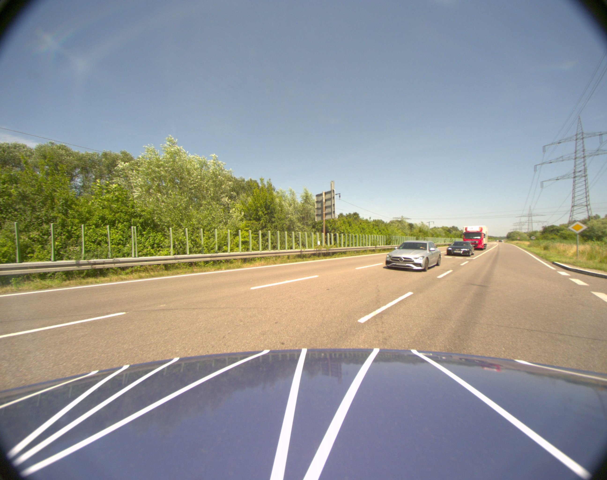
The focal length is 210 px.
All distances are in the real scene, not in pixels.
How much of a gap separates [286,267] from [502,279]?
32.4 feet

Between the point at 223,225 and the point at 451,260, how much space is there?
1767 cm

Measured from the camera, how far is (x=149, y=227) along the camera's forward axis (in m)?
10.7

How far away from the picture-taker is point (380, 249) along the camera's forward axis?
24.2m

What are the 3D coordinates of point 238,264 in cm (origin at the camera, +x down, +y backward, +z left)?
(136, -1335, 413)

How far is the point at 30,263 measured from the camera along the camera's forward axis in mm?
6659

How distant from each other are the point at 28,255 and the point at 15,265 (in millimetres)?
766

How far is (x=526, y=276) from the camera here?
32.3ft

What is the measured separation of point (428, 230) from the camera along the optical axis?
48.5m

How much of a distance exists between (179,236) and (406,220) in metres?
38.1

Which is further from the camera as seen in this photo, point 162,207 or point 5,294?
point 162,207

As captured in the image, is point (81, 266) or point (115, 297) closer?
point (115, 297)

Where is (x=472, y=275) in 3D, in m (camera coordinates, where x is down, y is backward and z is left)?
(1.54, -10.06, -7.94)

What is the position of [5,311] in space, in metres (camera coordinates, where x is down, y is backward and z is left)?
(1.53, -4.71, 6.62)

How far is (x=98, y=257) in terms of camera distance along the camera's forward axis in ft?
24.9

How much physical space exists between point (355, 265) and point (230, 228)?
844cm

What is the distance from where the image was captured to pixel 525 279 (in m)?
8.92

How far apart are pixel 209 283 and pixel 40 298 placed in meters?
4.11

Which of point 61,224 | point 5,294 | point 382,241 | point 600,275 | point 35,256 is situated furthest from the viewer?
point 382,241

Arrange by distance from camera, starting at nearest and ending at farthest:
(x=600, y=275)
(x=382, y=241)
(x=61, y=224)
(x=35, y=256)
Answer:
(x=35, y=256)
(x=61, y=224)
(x=600, y=275)
(x=382, y=241)

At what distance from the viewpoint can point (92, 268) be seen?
7.27 meters

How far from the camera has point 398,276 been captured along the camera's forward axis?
933 cm

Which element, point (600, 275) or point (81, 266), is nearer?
point (81, 266)
